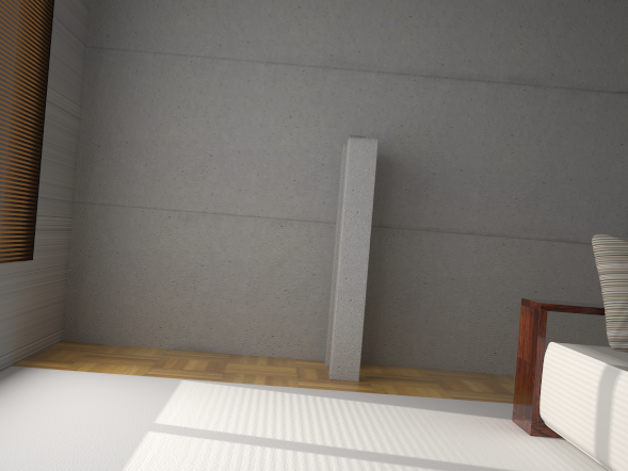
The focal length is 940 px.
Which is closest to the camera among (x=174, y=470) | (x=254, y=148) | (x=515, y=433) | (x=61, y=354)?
(x=174, y=470)

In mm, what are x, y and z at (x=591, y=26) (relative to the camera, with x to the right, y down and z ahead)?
(2209, -1670, 7501)

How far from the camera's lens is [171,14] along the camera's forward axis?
738cm

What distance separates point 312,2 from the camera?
7421 mm

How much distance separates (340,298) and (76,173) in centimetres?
241

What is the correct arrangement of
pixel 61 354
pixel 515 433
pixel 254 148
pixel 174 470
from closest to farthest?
pixel 174 470
pixel 515 433
pixel 61 354
pixel 254 148

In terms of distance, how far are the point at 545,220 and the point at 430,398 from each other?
2148mm

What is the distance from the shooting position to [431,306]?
7.46 metres

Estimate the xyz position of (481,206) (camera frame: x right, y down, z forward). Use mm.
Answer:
(1328, -233, 7477)

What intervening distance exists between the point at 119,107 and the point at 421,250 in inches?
103

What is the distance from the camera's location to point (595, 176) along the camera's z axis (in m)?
7.51

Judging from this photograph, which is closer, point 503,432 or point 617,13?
point 503,432

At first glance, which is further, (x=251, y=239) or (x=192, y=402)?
(x=251, y=239)

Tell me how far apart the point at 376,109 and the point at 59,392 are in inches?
137

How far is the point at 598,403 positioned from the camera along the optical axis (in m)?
4.15

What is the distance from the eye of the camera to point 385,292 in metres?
7.45

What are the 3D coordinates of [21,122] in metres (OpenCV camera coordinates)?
(-2.03, -0.79, 6.54)

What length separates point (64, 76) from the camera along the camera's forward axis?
6722 mm

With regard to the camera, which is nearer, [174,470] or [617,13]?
[174,470]

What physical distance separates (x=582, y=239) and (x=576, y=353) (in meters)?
3.09

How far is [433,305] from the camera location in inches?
294

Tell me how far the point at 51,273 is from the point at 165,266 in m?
0.92

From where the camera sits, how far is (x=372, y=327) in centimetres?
745
